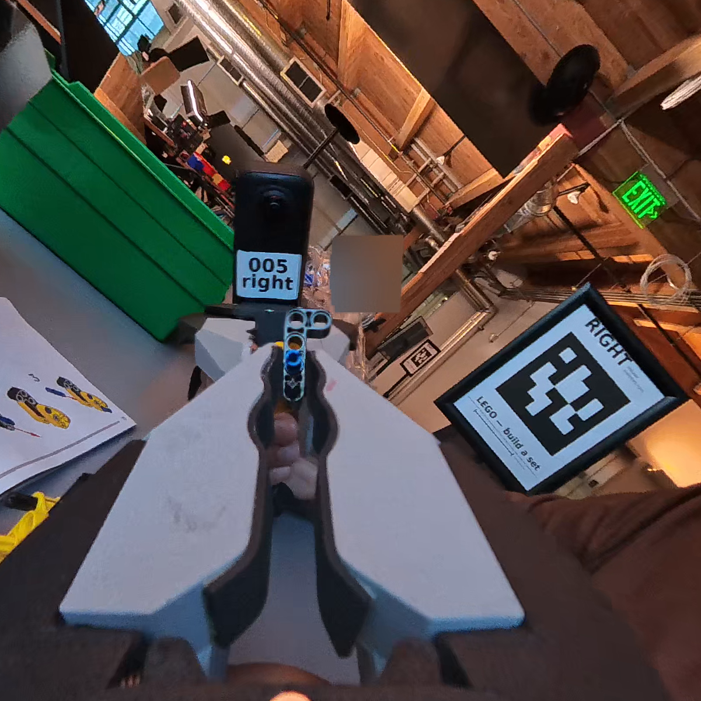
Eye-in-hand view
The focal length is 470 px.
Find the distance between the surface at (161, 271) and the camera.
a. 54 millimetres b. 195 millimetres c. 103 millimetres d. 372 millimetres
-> d.
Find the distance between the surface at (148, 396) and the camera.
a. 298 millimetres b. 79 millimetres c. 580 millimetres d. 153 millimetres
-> a.
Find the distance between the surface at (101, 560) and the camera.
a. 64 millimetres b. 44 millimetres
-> a.
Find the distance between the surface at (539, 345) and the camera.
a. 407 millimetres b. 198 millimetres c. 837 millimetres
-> c.
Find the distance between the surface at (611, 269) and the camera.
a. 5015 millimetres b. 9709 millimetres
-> a.
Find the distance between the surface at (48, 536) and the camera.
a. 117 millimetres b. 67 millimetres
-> b.
